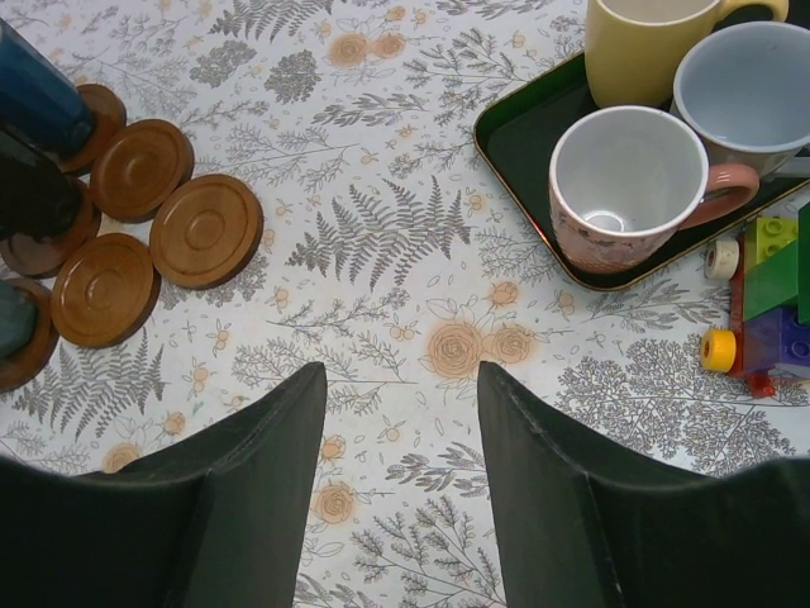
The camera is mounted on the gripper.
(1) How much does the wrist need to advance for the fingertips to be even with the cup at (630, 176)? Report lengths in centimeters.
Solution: Around 19.1 cm forward.
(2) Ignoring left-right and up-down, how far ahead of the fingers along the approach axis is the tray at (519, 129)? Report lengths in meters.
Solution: Estimated 0.294 m.
